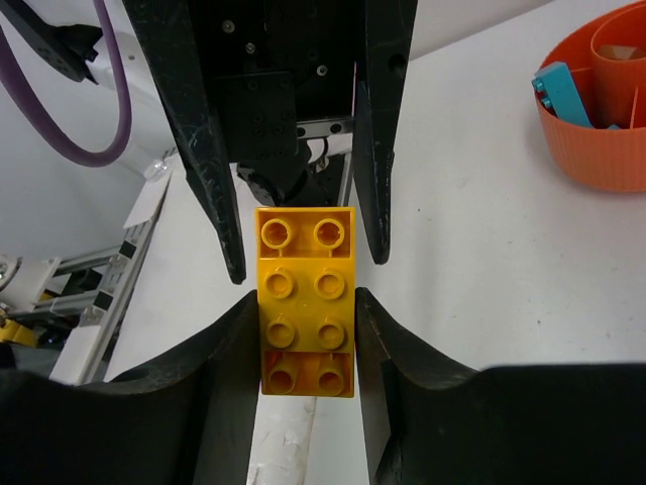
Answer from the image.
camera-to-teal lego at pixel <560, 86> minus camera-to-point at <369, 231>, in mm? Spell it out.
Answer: one hundred forty-one millimetres
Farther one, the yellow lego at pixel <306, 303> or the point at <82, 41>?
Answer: the point at <82, 41>
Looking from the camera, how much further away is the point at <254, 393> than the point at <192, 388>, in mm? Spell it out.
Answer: forty-seven millimetres
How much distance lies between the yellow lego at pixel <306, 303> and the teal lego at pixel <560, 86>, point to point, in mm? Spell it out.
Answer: three hundred ten millimetres
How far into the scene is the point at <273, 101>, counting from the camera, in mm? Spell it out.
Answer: one hundred seventy-four millimetres
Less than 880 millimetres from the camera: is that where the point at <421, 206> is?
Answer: yes
